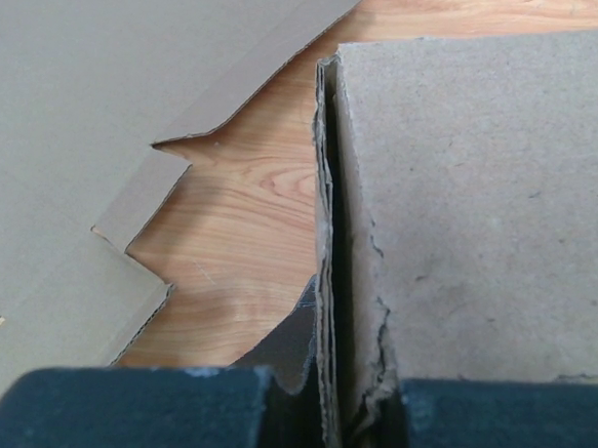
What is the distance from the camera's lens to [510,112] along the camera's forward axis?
92mm

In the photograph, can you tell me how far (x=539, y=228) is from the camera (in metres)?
0.077

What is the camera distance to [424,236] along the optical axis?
0.257 ft

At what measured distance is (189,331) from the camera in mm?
233

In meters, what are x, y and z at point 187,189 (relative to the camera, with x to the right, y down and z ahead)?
(-0.065, -0.020, 0.269)

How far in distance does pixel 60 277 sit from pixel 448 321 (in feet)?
0.771

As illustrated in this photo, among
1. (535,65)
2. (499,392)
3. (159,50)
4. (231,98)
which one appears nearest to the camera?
(499,392)

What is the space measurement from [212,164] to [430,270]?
0.715ft

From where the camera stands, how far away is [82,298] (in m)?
0.243

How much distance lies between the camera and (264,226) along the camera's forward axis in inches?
10.10

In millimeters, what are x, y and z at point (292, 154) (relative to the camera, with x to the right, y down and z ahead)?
(-3, -43, 275)

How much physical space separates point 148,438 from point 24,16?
15.01 inches

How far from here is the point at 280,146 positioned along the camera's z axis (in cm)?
27.9

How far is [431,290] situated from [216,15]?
1.004 feet

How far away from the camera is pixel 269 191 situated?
0.871 feet

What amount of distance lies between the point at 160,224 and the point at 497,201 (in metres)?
0.213

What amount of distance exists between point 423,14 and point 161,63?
189 mm

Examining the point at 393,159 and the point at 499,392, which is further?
the point at 393,159

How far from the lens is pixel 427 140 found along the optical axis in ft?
0.295

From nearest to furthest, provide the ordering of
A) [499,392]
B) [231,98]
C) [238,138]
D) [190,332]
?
[499,392], [190,332], [231,98], [238,138]

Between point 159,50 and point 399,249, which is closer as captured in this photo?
point 399,249

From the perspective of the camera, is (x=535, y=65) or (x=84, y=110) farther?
(x=84, y=110)

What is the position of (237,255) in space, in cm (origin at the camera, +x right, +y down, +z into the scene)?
(-3.3, 1.8, 25.0)
